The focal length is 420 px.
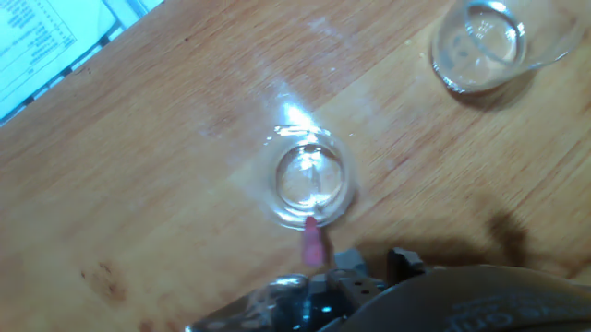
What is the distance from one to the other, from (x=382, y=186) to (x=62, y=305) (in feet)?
1.066

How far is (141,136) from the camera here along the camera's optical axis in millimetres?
402

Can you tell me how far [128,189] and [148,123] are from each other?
66mm

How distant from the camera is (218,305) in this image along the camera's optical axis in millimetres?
392

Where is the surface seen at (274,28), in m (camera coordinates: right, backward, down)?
(-0.026, -0.398, -0.134)

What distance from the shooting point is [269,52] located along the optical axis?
0.398m

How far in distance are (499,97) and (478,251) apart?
14.2 centimetres

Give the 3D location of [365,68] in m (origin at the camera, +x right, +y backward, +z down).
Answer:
(0.060, -0.392, -0.094)

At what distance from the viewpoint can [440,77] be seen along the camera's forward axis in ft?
1.265

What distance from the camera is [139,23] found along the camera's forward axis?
40.7cm

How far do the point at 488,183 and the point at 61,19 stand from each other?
0.435 m

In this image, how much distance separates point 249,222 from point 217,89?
130 millimetres

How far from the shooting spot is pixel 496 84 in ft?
1.220

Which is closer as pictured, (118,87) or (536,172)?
(536,172)

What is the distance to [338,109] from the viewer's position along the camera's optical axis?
392mm

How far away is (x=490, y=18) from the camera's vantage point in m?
0.386

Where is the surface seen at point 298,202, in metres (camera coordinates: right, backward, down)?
(-0.003, -0.392, 0.032)

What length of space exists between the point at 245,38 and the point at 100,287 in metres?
0.275

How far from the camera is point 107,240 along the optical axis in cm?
40.1
